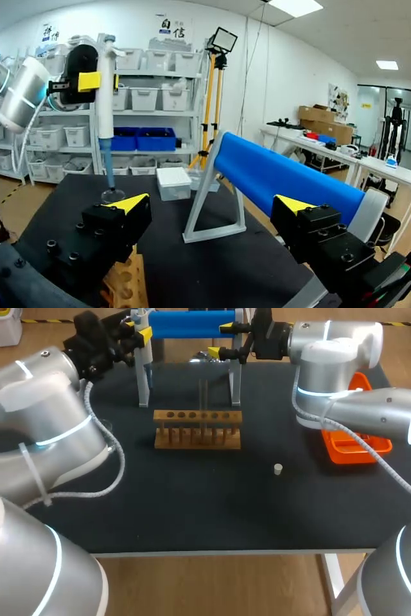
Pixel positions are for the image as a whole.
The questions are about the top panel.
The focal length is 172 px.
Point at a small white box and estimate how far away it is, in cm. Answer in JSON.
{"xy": [173, 183], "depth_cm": 52.6}
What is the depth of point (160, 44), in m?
2.016
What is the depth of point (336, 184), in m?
0.115
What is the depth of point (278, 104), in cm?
286.5
